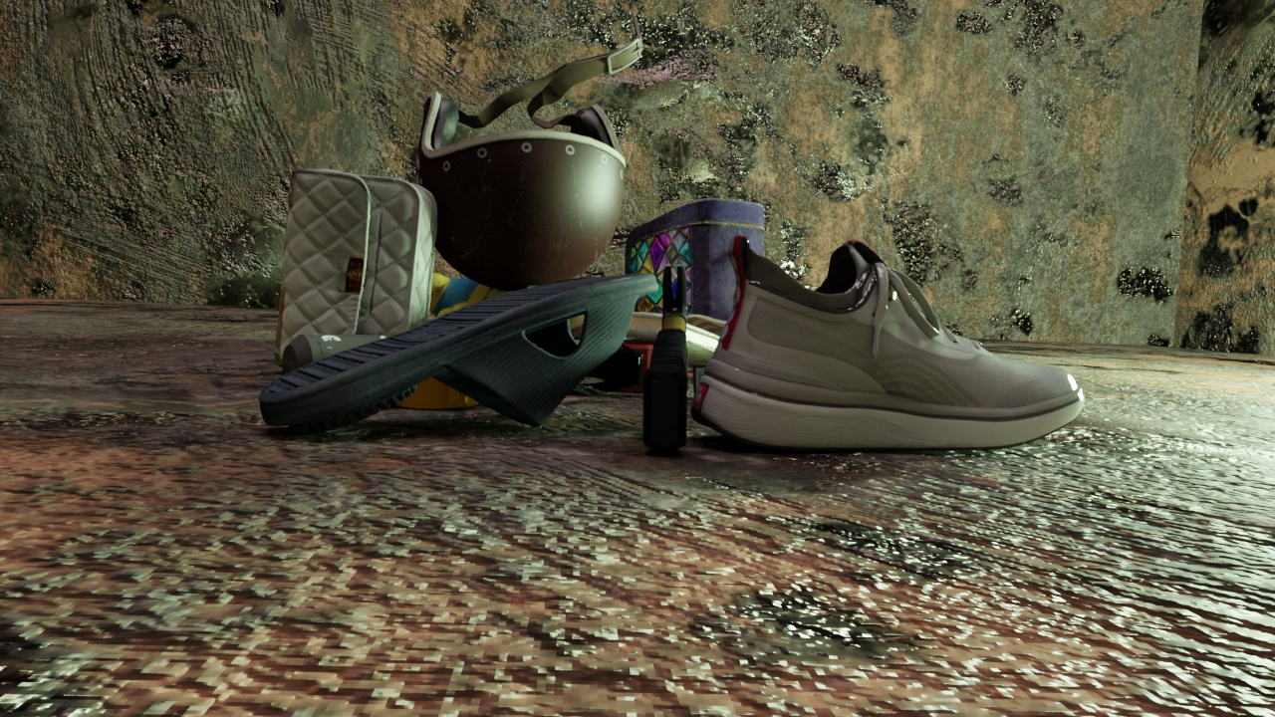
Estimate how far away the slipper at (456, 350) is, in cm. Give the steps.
Edges: (259, 412), (627, 329)
Real size across the line of sight ≈ 24.1 cm
Size in the image = √((627 − 259)² + (412 − 329)²) = 377 px
Focal length ≈ 910 px
Depth = focal length × real size / size in the image = 910 × 24.1 / 377 = 58.2 cm
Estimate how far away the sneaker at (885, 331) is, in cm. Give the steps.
Edges: (697, 383), (1085, 400)
Real size across the line of sight ≈ 24.9 cm
Size in the image = √((1085 − 697)² + (400 − 383)²) = 388 px
Depth = focal length × real size / size in the image = 910 × 24.9 / 388 = 58.4 cm
